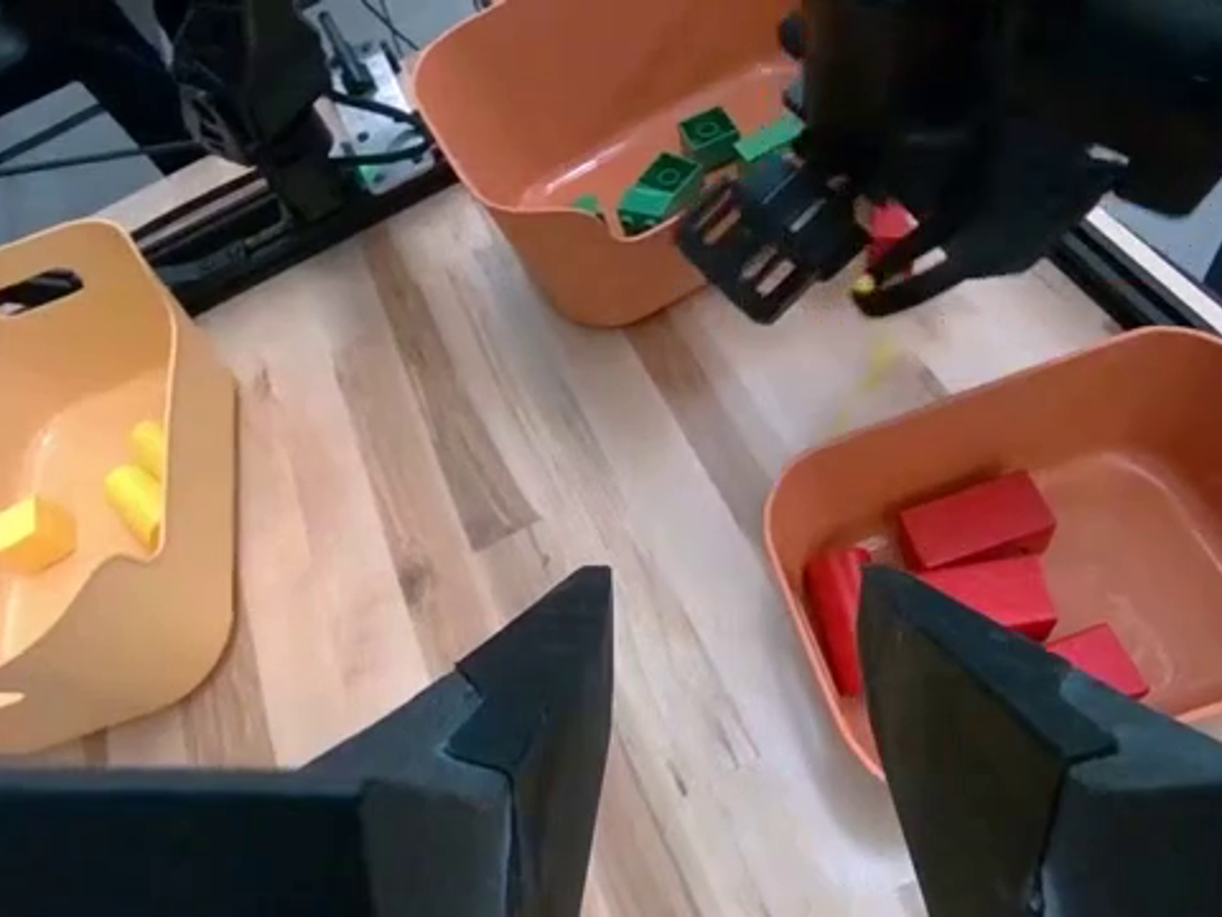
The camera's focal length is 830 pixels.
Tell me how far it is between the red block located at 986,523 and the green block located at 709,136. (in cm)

31.2

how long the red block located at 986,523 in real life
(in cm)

6.3

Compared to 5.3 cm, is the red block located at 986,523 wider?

No

